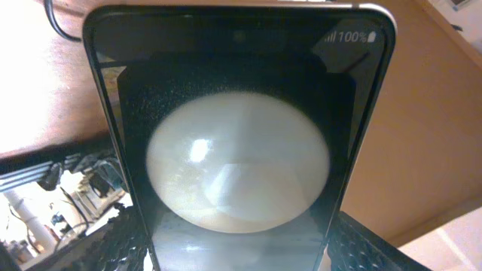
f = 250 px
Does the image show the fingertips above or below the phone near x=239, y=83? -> below
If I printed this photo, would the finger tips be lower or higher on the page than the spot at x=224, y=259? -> higher
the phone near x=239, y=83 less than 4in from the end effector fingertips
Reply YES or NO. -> YES
